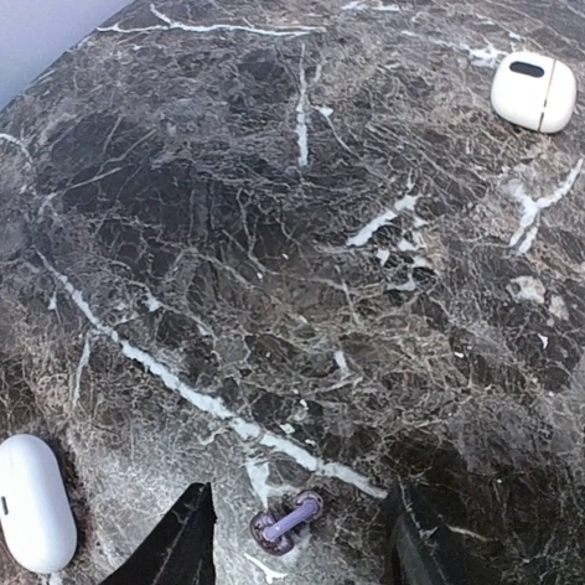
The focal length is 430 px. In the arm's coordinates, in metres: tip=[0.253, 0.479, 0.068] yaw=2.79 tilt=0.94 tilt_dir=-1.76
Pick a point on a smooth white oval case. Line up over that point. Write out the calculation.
Smooth white oval case: pixel (39, 523)
Where the gripper would land: (332, 499)
Error right in the picture ≈ -0.122 m
Error up in the picture ≈ -0.022 m
Picture right, in the arm's axes = (cos(yaw), sin(yaw)) = (cos(2.79), sin(2.79)) = (-0.939, 0.344)
Picture up, in the arm's axes = (-sin(yaw), cos(yaw)) = (-0.344, -0.939)
Move = error right × picture right + error up × picture up = -0.122 × (-0.939, 0.344) + (-0.022) × (-0.344, -0.939) = (0.122, -0.021) m
New position = tip + move = (0.253, 0.479) + (0.122, -0.021) = (0.375, 0.458) m
Distance to move = √(0.122² + (-0.021)²) = 0.124 m
Lined up before moving (within 0.02 m)? 0.124 ≥ 0.02, so no
